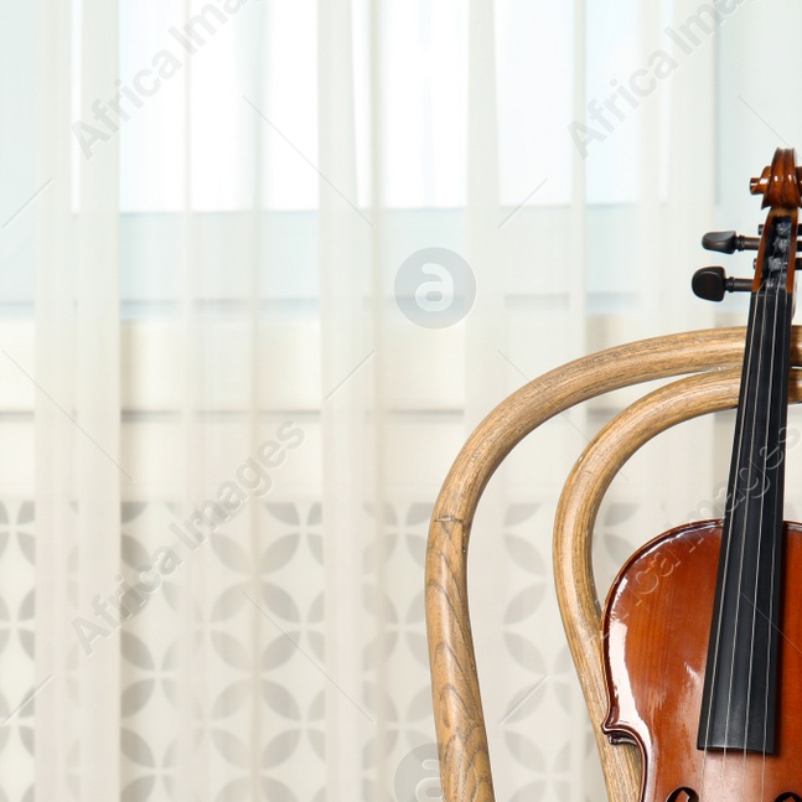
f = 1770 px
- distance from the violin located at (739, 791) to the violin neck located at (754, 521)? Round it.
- 16 cm
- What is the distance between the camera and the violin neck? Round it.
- 105 cm
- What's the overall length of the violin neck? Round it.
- 32 cm
